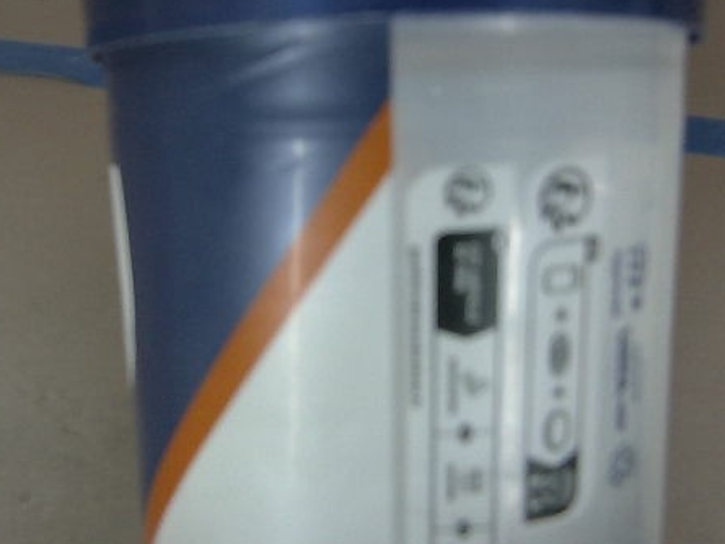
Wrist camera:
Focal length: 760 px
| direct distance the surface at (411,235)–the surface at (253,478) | 3.5 cm |
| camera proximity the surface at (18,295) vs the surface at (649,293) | the surface at (649,293) |
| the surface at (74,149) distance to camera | 19.7 cm |
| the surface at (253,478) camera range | 9.2 cm |
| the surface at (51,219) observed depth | 20.0 cm |
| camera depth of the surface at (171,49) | 8.6 cm |
